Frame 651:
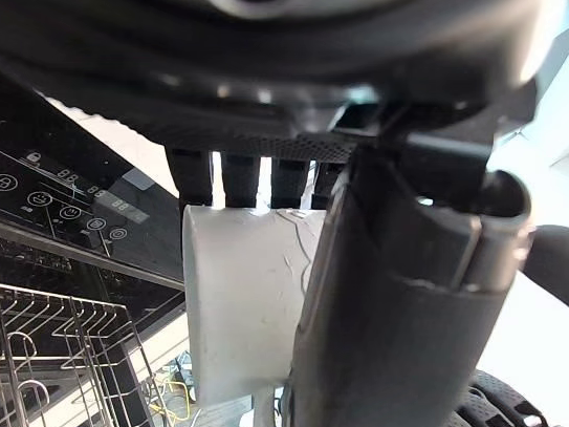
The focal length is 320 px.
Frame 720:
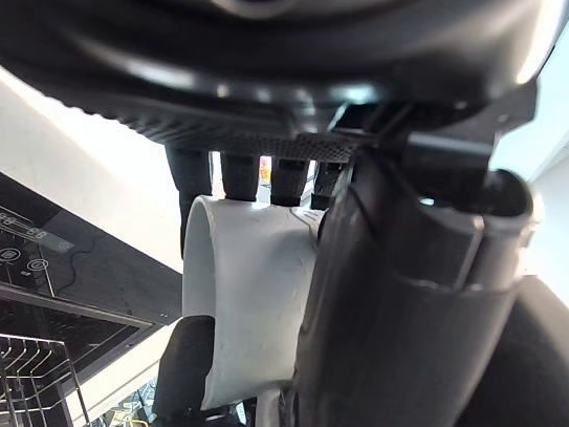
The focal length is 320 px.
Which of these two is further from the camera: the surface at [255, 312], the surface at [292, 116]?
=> the surface at [255, 312]
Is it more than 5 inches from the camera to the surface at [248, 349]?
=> nope
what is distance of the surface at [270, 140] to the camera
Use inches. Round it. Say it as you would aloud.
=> three inches
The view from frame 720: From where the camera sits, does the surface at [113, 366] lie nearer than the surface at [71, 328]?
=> nope
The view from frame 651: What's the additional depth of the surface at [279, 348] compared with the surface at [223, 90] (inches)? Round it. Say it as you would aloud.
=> two inches
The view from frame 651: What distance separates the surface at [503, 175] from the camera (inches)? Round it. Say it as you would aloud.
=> two inches
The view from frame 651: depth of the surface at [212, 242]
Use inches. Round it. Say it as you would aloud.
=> four inches
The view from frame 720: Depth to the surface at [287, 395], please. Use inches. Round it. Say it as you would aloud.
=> three inches
